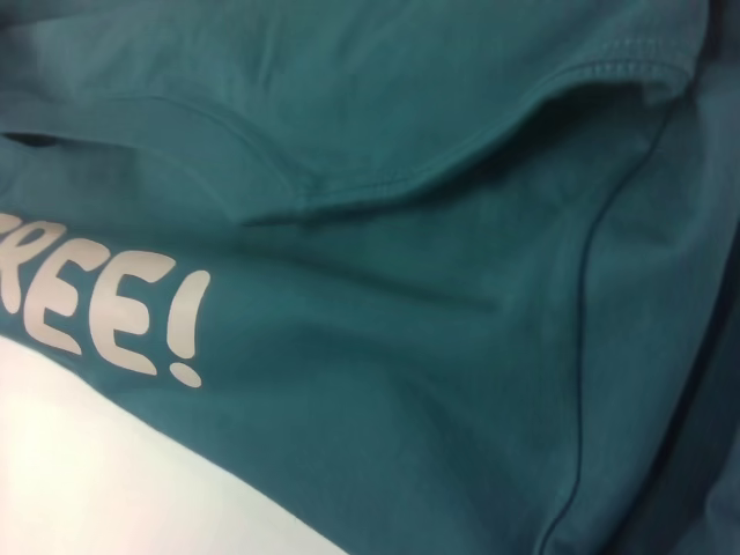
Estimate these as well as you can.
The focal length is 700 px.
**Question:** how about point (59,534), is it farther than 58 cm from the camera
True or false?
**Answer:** false

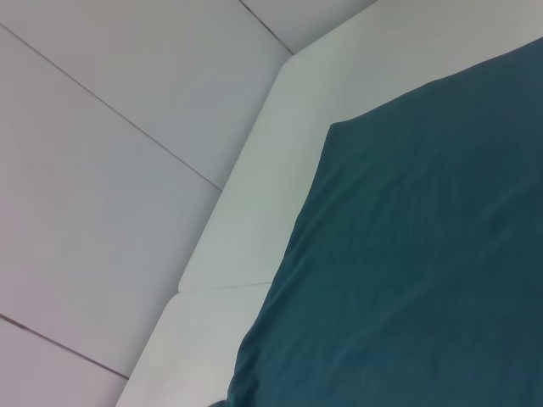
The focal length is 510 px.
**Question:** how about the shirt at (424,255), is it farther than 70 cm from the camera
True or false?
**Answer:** false

